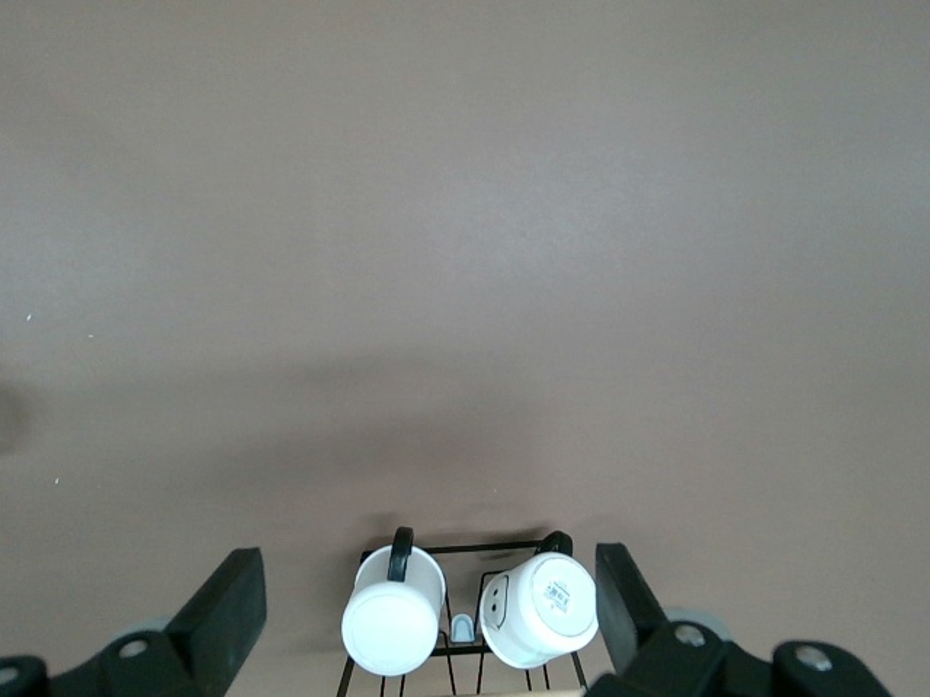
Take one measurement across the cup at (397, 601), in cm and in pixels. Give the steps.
Actual size: about 8.0 cm
Edges: (353, 593), (439, 610)
Size in pixels = sqrt((439 - 353)^2 + (610 - 593)^2) = 88 px
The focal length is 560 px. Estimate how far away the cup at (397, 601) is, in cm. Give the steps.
Depth = focal length * actual size / size in pixels = 560 * 8.0 / 88 = 50.9 cm
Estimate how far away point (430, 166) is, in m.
0.59
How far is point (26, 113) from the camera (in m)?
0.58
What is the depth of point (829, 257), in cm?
60.8
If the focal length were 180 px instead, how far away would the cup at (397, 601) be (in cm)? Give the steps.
Depth = focal length * actual size / size in pixels = 180 * 8.0 / 88 = 16.4 cm
